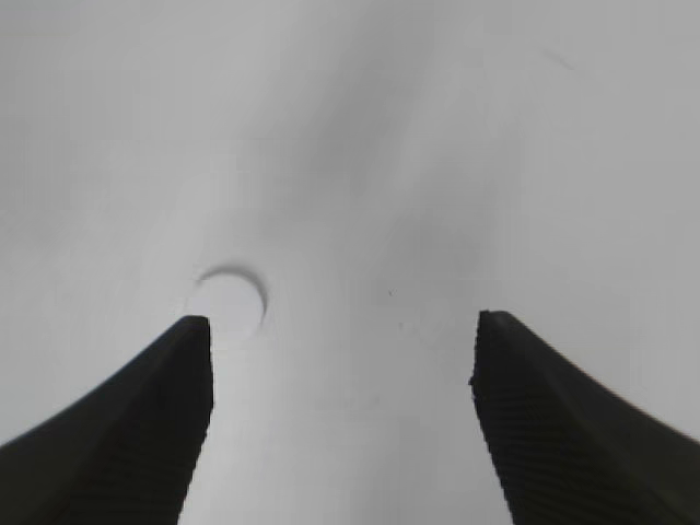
Operator: Depth reading at the spot at pixel (232, 361)? Measure in millimeters.
Robot: Close to 277 mm.
Operator: The spot at pixel (350, 374) vs the spot at pixel (603, 496): is the first one farther from the camera? (yes/no)
Robot: yes
Operator: Give the depth of the spot at pixel (288, 415) relative to the camera. Measure in millimeters.
Robot: Maybe 281 mm.
Operator: Tell me the distance between the spot at pixel (603, 496) and the spot at pixel (664, 258). Measure in millimeters.
Robot: Best guess: 277 mm.
Operator: How far does the camera sit from the spot at pixel (664, 258)? Measure in millimeters.
Robot: Depth: 303 mm.
